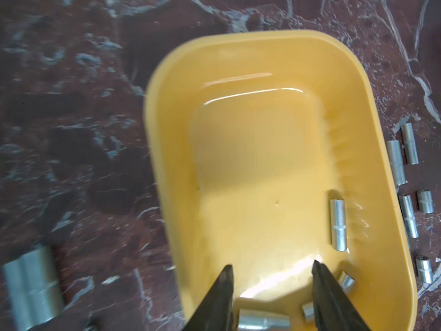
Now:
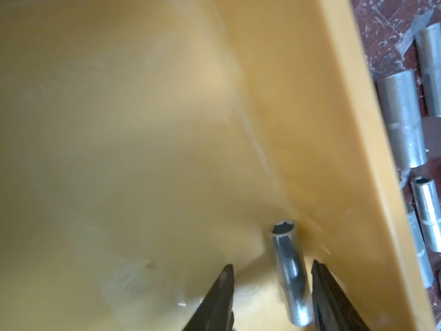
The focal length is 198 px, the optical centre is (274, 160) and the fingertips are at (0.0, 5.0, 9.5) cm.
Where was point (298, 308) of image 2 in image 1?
[340, 240]
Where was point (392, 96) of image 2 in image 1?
[389, 150]
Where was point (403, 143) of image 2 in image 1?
[394, 171]
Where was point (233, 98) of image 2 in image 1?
[323, 138]
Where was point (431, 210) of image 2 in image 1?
[408, 212]
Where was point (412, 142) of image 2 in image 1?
[398, 172]
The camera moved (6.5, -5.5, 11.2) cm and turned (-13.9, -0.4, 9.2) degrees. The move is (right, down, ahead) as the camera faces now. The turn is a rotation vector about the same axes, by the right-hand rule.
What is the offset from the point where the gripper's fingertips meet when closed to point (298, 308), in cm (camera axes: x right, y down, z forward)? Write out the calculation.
In image 1: (340, 240)
Lens distortion: small
Corrected for the turn = (340, 240) rotated by (13.9, 0.4, -9.2) degrees = (345, 178)
Parallax in y = 178 − 308 = -130 px
Pixels from centre = 178 − 160 = 18 px
Depth = (focal length × move down − pixels from centre × move ahead) ÷ parallax = (198 × (-5.5) − 18 × 11.2) ÷ (-130) = (-1089 − 201.6) ÷ (-130) = -1290.6 ÷ (-130) = 9.9 cm
Right of the camera ≈ 1.2 cm
Down from the camera ≈ 7.0 cm
Offset = (right, down, depth) − fingertips = (1.2, 7.0, 9.9) − (0.0, 5.0, 9.5) = (1.2, 2.0, 0.4) cm
Would closing now pinch that exact spot? no
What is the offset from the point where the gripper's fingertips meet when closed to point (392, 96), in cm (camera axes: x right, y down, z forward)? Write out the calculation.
In image 1: (389, 150)
Lens distortion: small, but non-square pixels can throw off triangulation
Depth ≈ 10.3 cm
Right of the camera ≈ 6.2 cm
Down from the camera ≈ -3.1 cm
Offset = (right, down, depth) − fingertips = (6.2, -3.1, 10.3) − (0.0, 5.0, 9.5) = (6.2, -8.1, 0.8) cm
Would closing now pinch that exact spot? no
